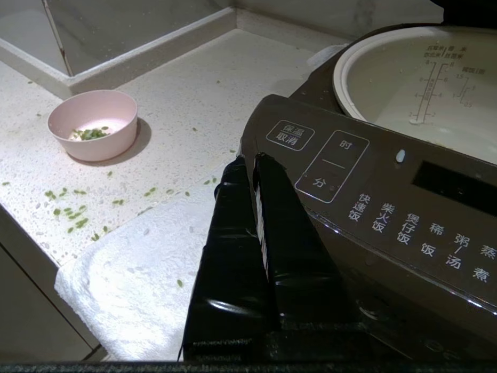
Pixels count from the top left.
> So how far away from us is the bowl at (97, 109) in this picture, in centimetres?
~50.5 cm
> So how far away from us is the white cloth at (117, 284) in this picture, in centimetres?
~32.8 cm
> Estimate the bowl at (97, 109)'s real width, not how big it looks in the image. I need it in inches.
~4.6 in
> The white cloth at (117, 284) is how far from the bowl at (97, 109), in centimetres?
~28.4 cm
